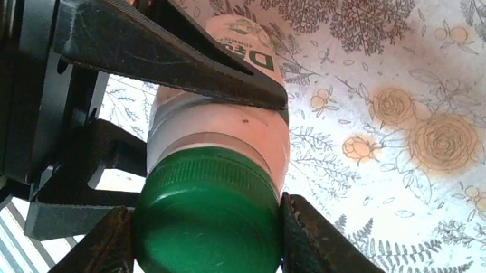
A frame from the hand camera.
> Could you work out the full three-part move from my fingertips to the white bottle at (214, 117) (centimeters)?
Travel 0.3cm to the right, 1.7cm up and 2.5cm forward.
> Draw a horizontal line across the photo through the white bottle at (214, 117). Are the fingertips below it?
Yes.
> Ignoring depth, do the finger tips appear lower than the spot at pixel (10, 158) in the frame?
Yes.
